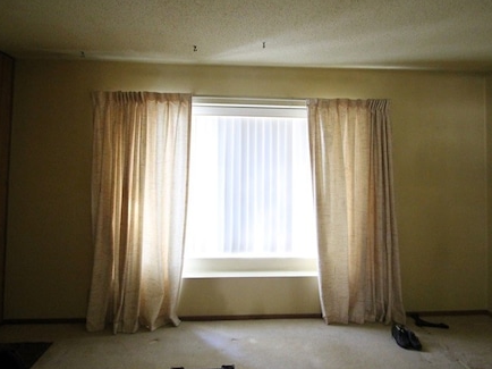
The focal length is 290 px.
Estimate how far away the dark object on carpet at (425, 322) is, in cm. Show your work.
Opposite edges: (407, 314), (448, 329)
True size: about 37.1 cm
Size in the image = sqrt((448 - 407)^2 + (329 - 314)^2) = 44 px
Distance = focal length * true size / size in the image = 290 * 37.1 / 44 = 244.5 cm
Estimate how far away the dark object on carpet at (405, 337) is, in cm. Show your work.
Opposite edges: (391, 329), (422, 349)
True size: about 28.3 cm
Size in the image = sqrt((422 - 391)^2 + (349 - 329)^2) = 37 px
Distance = focal length * true size / size in the image = 290 * 28.3 / 37 = 221.8 cm
